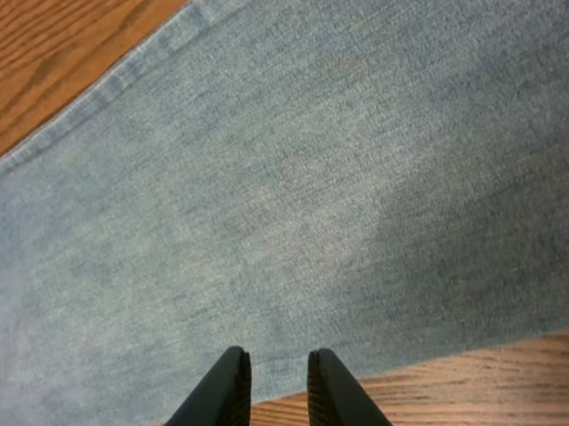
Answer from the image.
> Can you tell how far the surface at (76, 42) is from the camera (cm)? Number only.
21.6
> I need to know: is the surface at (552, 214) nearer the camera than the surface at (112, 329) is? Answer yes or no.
Yes.
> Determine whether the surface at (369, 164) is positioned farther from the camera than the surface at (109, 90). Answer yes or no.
No.
